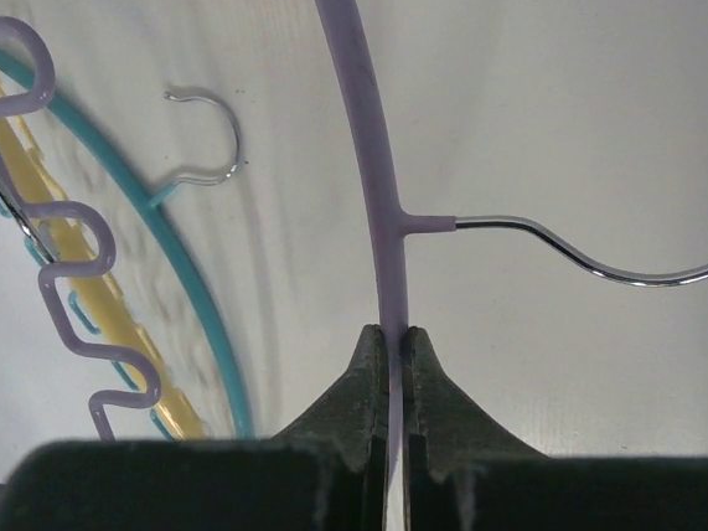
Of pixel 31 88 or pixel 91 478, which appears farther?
pixel 31 88

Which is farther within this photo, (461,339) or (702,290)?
(461,339)

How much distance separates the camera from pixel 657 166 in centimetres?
20.9

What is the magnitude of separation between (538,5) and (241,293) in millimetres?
218

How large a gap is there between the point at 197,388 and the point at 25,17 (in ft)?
0.80

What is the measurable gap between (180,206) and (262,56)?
0.339 ft

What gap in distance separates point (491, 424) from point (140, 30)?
0.29 m

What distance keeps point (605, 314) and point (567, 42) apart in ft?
0.40

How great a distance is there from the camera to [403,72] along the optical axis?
241 millimetres

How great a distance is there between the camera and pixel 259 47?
0.874 feet

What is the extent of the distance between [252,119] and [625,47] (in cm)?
17.8

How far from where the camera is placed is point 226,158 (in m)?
0.30

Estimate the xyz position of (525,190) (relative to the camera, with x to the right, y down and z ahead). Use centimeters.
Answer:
(7.7, -3.4, 23.5)

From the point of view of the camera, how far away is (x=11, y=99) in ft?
1.09

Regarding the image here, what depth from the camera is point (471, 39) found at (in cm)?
22.4

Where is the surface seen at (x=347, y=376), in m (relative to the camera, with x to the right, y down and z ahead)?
(-0.001, 0.022, 0.105)

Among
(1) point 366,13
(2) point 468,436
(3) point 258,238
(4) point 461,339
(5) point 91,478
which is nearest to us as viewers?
(5) point 91,478

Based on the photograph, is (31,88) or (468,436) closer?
(468,436)

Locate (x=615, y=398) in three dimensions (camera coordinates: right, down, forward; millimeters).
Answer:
(128, 65, 249)

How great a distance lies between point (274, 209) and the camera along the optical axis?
294 millimetres

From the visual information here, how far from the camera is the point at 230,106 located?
285 mm

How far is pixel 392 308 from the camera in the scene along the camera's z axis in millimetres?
138

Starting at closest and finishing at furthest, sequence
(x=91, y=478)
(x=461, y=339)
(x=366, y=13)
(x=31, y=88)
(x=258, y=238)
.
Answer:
(x=91, y=478) < (x=366, y=13) < (x=461, y=339) < (x=258, y=238) < (x=31, y=88)
